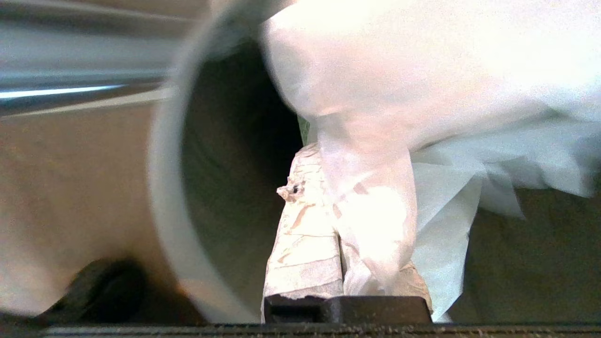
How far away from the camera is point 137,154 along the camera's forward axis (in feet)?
1.713

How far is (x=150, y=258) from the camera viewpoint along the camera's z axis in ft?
2.042

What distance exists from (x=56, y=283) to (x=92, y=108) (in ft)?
1.707

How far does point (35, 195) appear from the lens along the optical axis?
24.84 inches

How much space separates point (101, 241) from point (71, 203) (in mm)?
97

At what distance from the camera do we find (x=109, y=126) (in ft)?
1.686

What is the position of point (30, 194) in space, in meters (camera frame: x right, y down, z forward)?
(-0.568, 0.047, 0.633)

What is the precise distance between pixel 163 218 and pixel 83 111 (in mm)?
228

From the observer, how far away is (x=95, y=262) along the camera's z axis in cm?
61.8

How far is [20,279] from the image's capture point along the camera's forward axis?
782 millimetres

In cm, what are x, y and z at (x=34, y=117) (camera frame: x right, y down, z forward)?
(-48.6, -9.8, 54.8)

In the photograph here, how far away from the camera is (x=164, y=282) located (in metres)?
0.646

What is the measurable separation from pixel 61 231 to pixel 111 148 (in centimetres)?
28.6

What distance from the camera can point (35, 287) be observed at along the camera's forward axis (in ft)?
2.570

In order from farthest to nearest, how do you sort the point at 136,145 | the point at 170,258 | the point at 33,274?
the point at 33,274, the point at 170,258, the point at 136,145

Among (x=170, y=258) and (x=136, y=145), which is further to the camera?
(x=170, y=258)

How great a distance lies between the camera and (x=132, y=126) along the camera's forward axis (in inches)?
19.78

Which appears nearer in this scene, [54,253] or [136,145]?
[136,145]

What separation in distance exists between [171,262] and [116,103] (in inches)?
12.72

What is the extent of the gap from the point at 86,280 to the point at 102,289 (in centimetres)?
3.3

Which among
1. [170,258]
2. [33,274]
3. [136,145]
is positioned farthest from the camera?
[33,274]

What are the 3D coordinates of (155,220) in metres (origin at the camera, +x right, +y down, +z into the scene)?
(-0.276, 0.093, 0.573)
